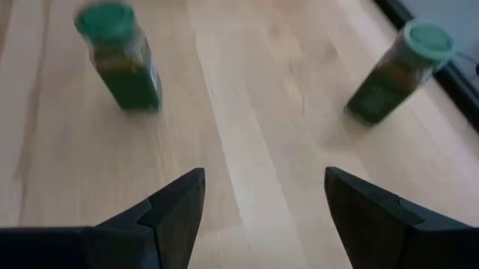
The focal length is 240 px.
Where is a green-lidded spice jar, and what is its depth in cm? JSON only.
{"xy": [110, 31], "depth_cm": 17.9}
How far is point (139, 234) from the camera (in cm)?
5.3
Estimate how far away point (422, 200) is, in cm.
24.3
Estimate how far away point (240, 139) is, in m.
0.263
